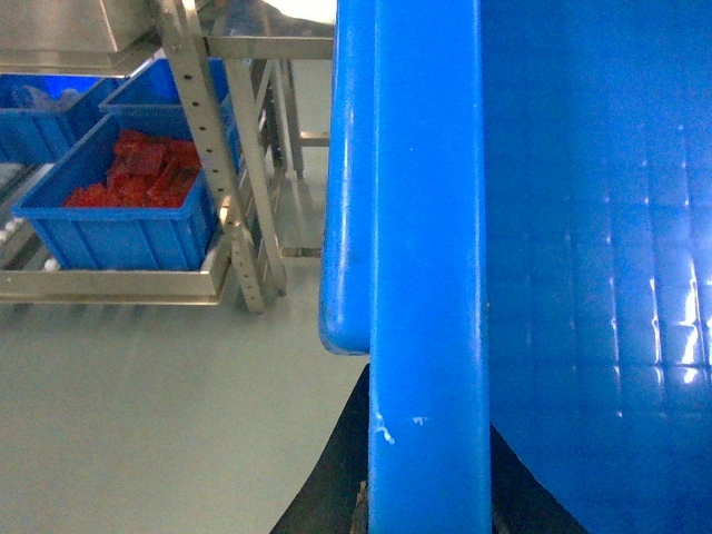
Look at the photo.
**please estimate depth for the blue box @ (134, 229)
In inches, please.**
38.6 in.

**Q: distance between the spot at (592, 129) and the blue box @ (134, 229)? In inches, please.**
38.5 in.

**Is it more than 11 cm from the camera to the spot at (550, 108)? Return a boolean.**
True

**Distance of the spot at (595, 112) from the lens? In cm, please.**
23.1 cm.

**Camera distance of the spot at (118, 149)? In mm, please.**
1270 mm.

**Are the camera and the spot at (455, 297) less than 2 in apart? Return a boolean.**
False

